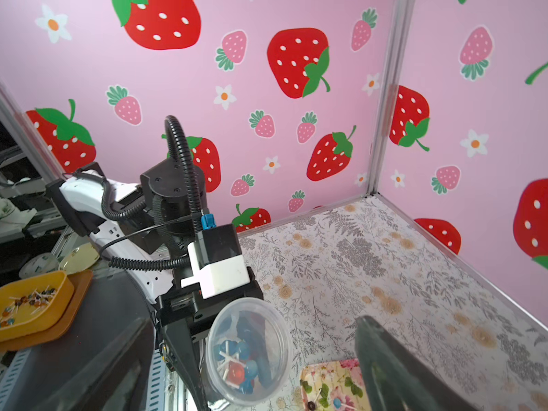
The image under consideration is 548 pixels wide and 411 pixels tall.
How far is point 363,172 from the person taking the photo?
0.957 meters

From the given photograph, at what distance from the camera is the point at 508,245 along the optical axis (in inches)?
23.70

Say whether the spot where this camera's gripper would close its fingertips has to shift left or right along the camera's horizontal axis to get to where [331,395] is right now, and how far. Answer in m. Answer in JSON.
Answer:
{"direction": "right", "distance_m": 0.120}

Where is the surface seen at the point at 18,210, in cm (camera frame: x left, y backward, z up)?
(121.8, -98.0, -2.5)

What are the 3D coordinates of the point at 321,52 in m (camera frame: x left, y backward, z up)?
(-0.131, -0.660, 0.405)

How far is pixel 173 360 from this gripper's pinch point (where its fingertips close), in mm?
147

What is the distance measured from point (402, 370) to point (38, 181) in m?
0.973

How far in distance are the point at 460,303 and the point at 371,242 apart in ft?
0.803

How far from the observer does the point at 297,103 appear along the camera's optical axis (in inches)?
28.19

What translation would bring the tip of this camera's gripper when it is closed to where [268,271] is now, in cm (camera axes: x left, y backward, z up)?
(1.1, -62.1, -14.1)

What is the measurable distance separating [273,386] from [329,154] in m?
0.780

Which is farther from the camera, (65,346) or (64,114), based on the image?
(65,346)

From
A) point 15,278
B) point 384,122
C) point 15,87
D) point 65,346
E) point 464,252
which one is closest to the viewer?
point 15,87

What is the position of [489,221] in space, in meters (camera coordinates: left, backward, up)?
(-0.530, -0.626, -0.036)

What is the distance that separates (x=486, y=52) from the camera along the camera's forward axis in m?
0.537

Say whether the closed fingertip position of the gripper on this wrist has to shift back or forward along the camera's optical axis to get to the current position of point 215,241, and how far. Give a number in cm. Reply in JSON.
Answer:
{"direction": "forward", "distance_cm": 9.8}

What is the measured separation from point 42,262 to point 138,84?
29.02 inches

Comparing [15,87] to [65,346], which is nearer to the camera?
[15,87]

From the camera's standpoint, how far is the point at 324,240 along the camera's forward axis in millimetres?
798

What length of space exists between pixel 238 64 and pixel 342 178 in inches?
21.90

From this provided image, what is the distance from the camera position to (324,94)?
730mm

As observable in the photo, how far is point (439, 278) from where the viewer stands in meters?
0.662

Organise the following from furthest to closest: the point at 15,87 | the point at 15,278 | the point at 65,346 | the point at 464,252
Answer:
the point at 15,278 → the point at 464,252 → the point at 65,346 → the point at 15,87

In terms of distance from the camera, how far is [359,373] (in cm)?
50.4

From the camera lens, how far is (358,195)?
3.296 feet

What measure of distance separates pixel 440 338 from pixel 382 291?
5.40 inches

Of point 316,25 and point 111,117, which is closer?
point 111,117
